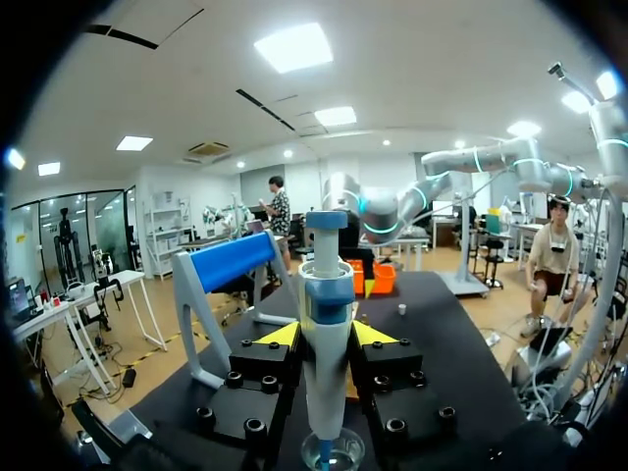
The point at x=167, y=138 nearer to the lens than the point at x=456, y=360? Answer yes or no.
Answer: No.
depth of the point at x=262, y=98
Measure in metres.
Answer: 2.155 m.
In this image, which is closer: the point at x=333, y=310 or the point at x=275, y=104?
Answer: The point at x=333, y=310.
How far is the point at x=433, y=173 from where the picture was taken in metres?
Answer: 0.713 m.
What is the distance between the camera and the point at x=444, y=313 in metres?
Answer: 0.529 m.
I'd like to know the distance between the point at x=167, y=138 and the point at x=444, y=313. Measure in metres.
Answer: 4.104 m.
